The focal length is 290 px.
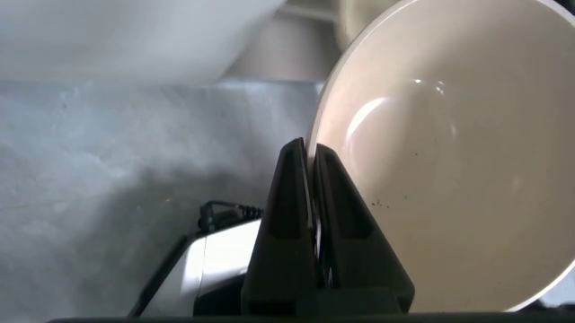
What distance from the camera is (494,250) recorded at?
0.148 meters

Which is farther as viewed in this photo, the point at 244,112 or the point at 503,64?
the point at 244,112

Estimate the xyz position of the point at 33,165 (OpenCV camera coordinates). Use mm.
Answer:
(-503, 1, 581)

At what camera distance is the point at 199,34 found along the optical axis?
397 mm

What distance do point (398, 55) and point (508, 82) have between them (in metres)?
0.059

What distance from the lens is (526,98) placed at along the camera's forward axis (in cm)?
14.4

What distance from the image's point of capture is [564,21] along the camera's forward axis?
0.387ft

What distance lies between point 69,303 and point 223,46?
606 millimetres

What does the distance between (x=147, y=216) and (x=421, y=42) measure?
68.6cm

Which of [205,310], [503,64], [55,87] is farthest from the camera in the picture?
[55,87]

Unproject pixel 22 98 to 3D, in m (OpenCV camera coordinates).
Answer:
(-0.514, -0.131, 0.571)

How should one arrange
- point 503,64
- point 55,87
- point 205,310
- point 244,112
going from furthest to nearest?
point 244,112 → point 55,87 → point 205,310 → point 503,64

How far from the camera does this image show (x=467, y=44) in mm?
140

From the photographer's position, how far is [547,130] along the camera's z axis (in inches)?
5.57

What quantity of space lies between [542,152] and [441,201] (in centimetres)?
5.3

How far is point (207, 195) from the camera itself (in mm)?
746

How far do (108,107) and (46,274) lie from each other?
0.365 m

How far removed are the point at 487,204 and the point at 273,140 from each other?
2.316 ft

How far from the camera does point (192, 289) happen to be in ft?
1.631

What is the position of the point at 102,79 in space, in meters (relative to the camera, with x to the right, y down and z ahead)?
(-0.307, -0.145, 0.492)

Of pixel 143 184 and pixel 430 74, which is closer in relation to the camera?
pixel 430 74

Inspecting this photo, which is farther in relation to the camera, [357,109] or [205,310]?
[205,310]

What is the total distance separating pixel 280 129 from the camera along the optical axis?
85.6cm
